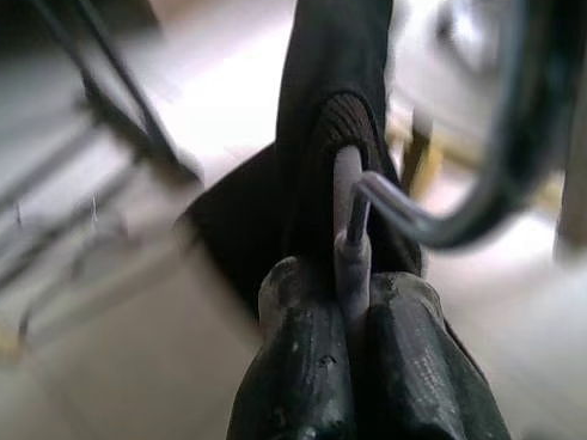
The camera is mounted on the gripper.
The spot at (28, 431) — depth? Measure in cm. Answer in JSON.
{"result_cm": 80.8}
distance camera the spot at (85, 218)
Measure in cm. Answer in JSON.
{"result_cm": 91.3}
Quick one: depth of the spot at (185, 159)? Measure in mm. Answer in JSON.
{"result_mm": 903}
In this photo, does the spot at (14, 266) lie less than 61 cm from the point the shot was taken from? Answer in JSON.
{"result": false}
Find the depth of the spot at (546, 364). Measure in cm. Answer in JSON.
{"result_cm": 77.7}
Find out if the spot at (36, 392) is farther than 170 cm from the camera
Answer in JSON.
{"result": false}
